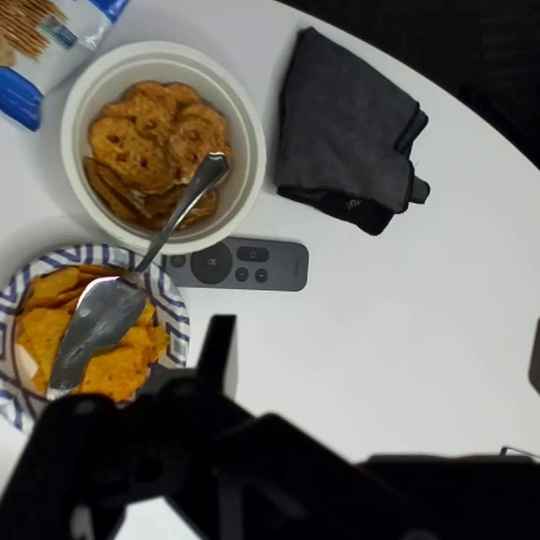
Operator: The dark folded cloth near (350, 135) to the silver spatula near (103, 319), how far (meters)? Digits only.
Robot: 0.273
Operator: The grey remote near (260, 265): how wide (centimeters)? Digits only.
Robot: 4.7
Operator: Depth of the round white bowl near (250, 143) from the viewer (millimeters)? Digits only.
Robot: 442
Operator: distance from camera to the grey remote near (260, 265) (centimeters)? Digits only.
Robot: 50.2
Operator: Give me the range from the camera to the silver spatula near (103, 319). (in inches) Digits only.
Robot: 16.7
